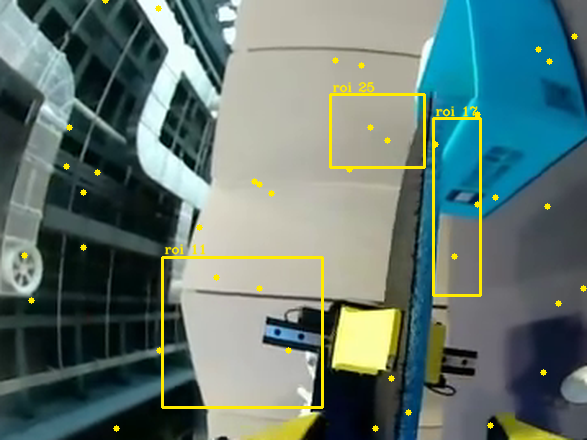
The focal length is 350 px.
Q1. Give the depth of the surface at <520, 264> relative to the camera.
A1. Approximately 0.41 m.

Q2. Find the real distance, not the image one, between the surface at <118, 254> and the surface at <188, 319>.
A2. I get 4.30 m.

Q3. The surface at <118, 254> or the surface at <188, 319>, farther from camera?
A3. The surface at <118, 254> is farther.

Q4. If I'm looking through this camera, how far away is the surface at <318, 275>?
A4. Somewhere near 1.62 m.

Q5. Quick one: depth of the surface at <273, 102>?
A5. Roughly 1.89 m.

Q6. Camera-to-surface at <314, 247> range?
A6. Roughly 1.69 m from the viewpoint.

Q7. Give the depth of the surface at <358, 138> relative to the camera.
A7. Somewhere near 1.82 m.

